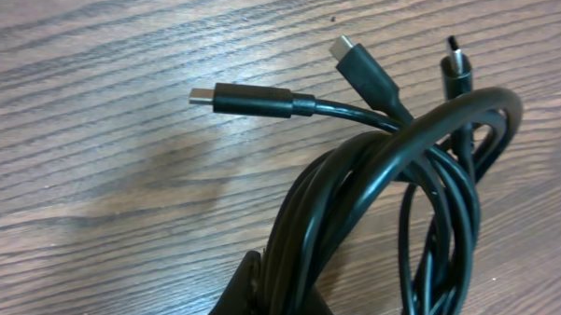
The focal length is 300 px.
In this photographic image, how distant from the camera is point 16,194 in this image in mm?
152

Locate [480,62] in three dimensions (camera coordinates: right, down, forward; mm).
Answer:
(157, -74, 238)

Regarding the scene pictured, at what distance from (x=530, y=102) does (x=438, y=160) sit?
0.23m

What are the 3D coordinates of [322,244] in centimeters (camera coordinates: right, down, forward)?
(0.9, 2.0, 6.8)

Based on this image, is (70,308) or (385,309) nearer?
(70,308)

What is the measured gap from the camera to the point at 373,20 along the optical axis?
0.686 feet

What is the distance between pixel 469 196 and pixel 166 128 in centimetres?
15.0

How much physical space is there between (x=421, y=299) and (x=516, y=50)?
9.34 inches

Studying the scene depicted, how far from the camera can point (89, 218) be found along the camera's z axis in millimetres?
162

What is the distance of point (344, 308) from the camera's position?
0.695 feet

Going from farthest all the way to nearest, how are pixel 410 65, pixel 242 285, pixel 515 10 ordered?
1. pixel 515 10
2. pixel 410 65
3. pixel 242 285

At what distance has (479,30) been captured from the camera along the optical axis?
23.7 centimetres

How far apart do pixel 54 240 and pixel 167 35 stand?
127 millimetres

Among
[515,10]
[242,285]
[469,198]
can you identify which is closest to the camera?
[242,285]

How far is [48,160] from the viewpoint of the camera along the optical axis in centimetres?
15.6

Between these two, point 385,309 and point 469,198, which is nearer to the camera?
point 469,198

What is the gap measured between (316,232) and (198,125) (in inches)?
5.08

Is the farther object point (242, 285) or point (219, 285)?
point (219, 285)

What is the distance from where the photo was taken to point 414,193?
21.5 cm

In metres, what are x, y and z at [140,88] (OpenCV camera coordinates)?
(-0.078, -0.039, 0.168)

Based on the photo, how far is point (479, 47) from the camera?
0.779 ft

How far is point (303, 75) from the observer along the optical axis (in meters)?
0.20

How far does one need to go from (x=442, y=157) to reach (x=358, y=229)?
0.418 ft
